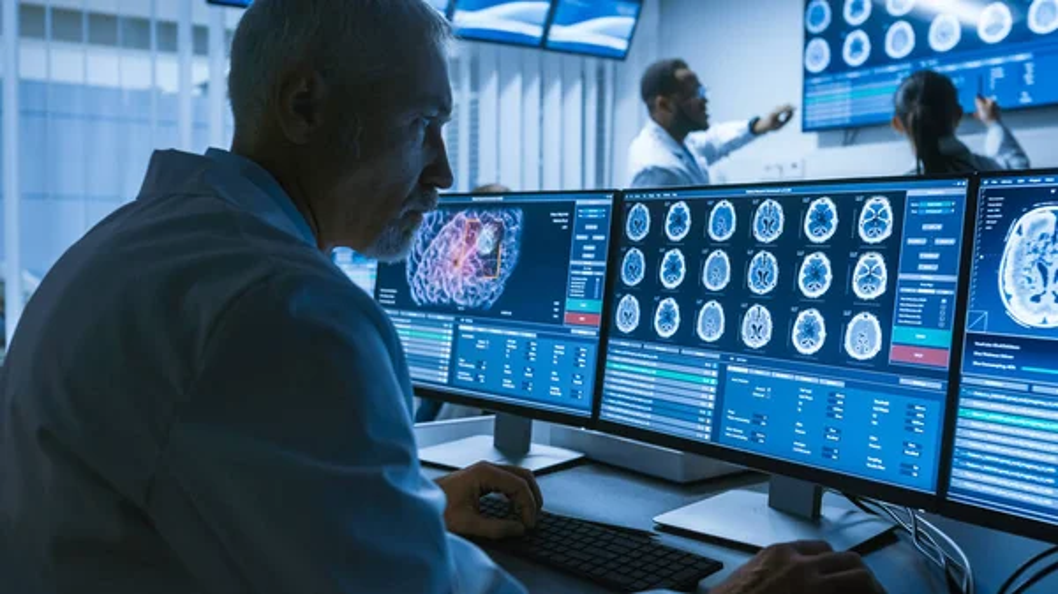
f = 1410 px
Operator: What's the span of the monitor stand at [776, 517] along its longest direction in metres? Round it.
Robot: 0.3 metres
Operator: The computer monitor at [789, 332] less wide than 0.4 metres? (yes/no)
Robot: No
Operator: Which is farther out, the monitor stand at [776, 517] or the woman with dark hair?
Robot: The woman with dark hair
